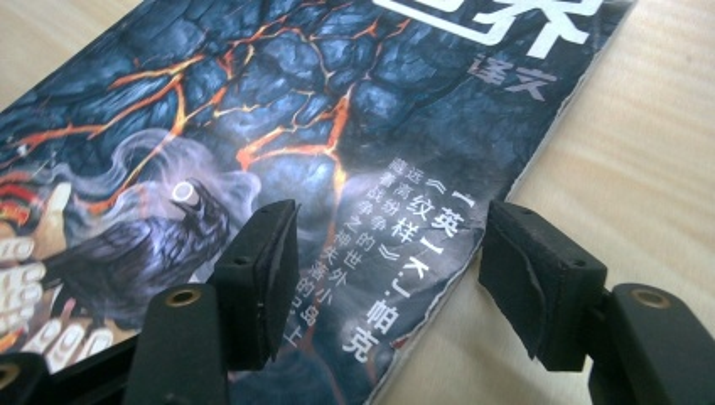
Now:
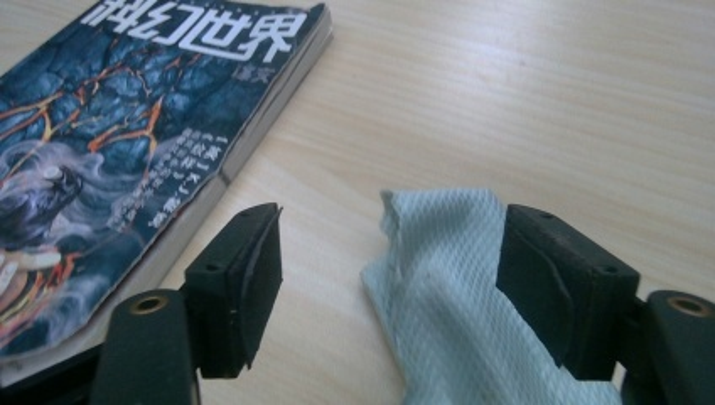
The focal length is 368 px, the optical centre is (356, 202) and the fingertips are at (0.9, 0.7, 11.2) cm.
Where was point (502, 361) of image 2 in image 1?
out of view
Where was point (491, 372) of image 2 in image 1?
out of view
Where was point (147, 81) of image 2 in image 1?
[326, 56]
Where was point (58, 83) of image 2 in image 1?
[197, 39]
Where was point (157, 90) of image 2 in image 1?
[343, 74]
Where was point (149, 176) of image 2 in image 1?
[337, 241]
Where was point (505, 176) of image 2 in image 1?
out of view
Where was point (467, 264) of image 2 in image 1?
out of view
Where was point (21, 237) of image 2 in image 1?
[138, 304]
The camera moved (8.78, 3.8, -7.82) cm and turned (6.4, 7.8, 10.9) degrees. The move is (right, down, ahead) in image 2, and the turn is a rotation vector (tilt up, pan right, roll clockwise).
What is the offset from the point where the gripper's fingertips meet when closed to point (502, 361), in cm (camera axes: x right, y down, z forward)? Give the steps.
In image 1: out of view, so can't triangulate
Depth ≈ 13.2 cm
Right of the camera = (x − centre x) × depth ÷ focal length = (502 − 356) × 13.2 ÷ 368 = 5.2 cm
Down from the camera = (y − centre y) × depth ÷ focal length = (361 − 202) × 13.2 ÷ 368 = 5.7 cm
From the fingertips = (right, down, depth) − fingertips = (5.2, 5.7, 13.2) − (0.9, 0.7, 11.2) = (4.3, 5.0, 2.0) cm
Would the fingertips close on that exact spot? no
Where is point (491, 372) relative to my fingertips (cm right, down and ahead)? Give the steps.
In image 1: out of view, so can't triangulate
Depth ≈ 12.9 cm
Right of the camera = (x − centre x) × depth ÷ focal length = (491 − 356) × 12.9 ÷ 368 = 4.7 cm
Down from the camera = (y − centre y) × depth ÷ focal length = (372 − 202) × 12.9 ÷ 368 = 6.0 cm
From the fingertips = (right, down, depth) − fingertips = (4.7, 6.0, 12.9) − (0.9, 0.7, 11.2) = (3.8, 5.3, 1.7) cm
Would the fingertips close on that exact spot? no
